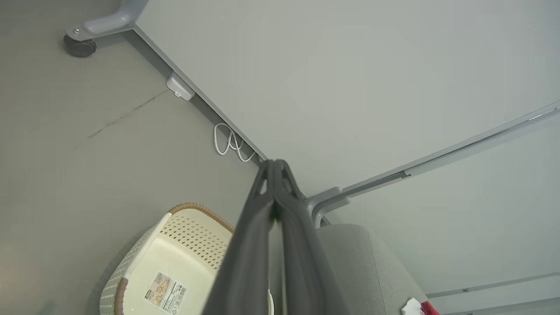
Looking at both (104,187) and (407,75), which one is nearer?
(104,187)

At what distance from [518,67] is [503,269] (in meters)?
1.128

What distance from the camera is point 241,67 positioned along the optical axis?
669 mm

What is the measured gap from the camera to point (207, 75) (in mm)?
698

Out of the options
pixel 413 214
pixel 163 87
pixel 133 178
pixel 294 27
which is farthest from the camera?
pixel 413 214

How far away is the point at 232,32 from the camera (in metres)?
0.612

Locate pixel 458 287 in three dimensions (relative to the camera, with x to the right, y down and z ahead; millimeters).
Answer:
(1074, 827, 1236)

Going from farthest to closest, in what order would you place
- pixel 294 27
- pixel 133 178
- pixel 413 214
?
pixel 413 214 → pixel 294 27 → pixel 133 178

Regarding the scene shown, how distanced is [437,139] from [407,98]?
0.207 metres

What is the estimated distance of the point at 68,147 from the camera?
16.87 inches

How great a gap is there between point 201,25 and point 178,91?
0.240m

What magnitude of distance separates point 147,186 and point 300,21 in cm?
58.7

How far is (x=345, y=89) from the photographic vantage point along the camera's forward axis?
66.9 centimetres

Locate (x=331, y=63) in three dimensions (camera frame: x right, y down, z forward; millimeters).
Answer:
(151, -258, 629)

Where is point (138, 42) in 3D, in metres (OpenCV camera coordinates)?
(-0.480, -0.368, 0.704)

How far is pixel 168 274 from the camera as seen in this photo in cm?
46.1

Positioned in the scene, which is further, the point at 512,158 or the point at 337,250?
the point at 512,158

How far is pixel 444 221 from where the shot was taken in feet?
3.096

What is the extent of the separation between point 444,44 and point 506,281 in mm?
1434

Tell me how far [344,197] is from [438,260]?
0.688 m

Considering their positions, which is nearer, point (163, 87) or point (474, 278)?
point (163, 87)

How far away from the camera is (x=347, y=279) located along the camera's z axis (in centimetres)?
55.2

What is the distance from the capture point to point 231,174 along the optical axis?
2.577ft
